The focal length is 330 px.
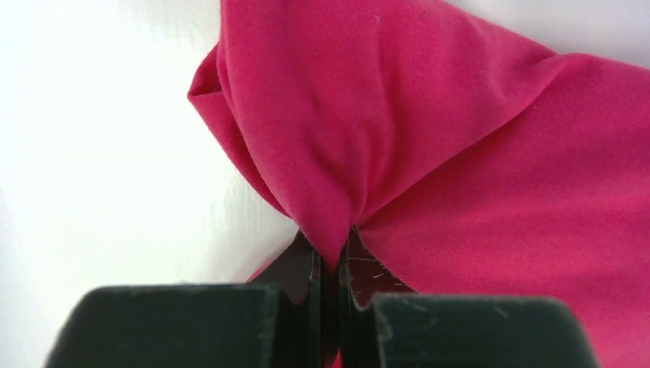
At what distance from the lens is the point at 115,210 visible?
157 mm

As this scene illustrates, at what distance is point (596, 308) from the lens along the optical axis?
0.14 m

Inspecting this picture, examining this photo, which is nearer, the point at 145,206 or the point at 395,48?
the point at 395,48

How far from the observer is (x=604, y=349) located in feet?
0.49

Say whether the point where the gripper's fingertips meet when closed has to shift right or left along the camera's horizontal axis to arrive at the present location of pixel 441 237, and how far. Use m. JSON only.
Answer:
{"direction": "right", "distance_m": 0.046}

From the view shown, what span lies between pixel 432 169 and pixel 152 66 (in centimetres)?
11.9

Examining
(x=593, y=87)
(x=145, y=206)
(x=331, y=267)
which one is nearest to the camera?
(x=331, y=267)

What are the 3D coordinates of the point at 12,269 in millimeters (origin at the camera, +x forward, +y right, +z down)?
(173, -167, 45)

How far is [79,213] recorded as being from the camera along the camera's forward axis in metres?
0.16

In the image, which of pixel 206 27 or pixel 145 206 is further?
pixel 145 206

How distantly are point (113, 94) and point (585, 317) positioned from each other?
226 millimetres

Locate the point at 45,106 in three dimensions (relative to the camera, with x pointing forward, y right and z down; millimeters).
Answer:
(139, -121, -33)

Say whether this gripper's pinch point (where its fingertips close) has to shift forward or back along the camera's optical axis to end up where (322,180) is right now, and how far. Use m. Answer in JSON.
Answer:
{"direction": "back", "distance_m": 0.038}

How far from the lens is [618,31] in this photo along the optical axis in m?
0.12

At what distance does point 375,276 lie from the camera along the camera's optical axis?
0.274ft

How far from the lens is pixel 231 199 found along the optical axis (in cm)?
15.4

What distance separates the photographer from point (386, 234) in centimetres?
13.7

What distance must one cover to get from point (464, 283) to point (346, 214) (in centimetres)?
6.6

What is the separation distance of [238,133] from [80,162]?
8.4 cm

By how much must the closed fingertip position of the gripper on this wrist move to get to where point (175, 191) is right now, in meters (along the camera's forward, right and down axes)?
(0.004, -0.072, -0.016)

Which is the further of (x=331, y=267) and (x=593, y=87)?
(x=593, y=87)

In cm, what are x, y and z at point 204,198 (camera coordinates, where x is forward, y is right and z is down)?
(15.4, -5.9, 0.7)

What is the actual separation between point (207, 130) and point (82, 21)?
0.199 ft

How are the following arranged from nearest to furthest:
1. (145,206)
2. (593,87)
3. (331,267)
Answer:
(331,267) → (593,87) → (145,206)

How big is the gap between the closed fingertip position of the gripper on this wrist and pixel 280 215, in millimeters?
25

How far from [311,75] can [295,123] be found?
0.68 inches

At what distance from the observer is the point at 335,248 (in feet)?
0.34
